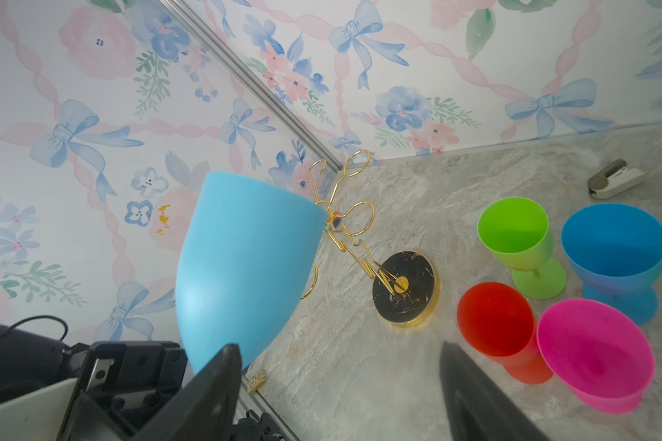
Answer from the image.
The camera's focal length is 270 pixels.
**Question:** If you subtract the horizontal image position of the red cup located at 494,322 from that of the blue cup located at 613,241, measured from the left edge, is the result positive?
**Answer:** yes

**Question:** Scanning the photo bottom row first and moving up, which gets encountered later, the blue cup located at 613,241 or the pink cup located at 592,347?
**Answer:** the blue cup

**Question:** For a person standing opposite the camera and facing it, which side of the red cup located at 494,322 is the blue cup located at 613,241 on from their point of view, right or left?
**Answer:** left

